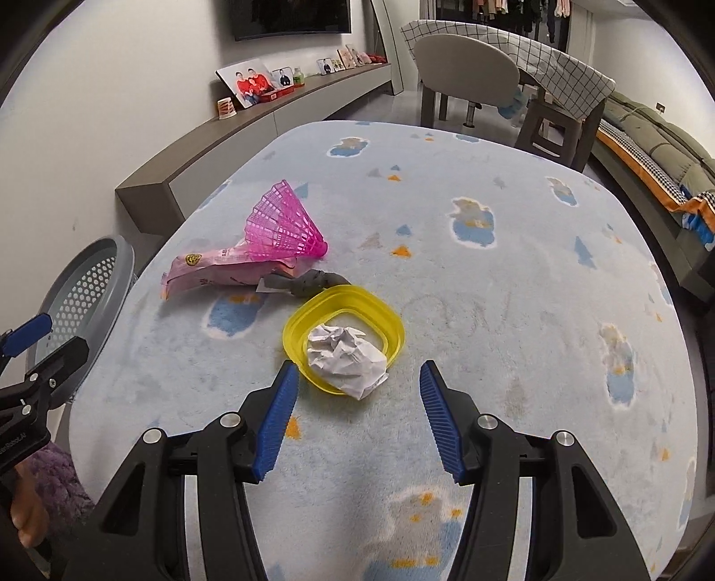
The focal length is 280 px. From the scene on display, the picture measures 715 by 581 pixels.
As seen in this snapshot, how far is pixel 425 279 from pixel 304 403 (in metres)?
0.14

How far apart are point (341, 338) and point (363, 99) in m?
2.63

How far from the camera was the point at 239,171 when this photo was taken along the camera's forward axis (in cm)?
35.8

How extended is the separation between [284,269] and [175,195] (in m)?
0.61

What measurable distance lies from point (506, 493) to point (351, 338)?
11.9 centimetres

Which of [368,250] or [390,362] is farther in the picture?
[368,250]

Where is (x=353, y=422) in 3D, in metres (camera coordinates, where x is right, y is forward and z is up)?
(-0.003, 0.161, -0.073)

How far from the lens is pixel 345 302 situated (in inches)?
7.88

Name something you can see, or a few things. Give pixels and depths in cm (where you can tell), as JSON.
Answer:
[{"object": "worktop", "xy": [514, 277], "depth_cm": 22.3}, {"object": "yellow lid", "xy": [344, 307], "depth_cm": 20.2}, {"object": "crumpled white paper", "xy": [346, 360], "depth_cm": 15.2}, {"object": "pink wrapper", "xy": [215, 271], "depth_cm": 20.4}, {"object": "pink mesh shuttlecock", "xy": [286, 228]}, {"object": "grey scrap", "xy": [313, 282], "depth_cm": 20.3}]

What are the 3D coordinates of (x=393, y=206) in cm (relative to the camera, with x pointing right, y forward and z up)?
(3.7, 28.3, 10.7)

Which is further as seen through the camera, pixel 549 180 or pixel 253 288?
pixel 549 180

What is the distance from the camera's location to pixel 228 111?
0.78 m

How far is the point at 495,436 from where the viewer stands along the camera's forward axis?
67 mm

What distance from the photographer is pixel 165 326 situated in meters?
0.20

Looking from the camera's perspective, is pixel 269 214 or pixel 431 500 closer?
pixel 431 500

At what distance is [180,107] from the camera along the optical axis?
0.67 metres

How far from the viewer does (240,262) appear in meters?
0.20

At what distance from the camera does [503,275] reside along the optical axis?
0.23 meters
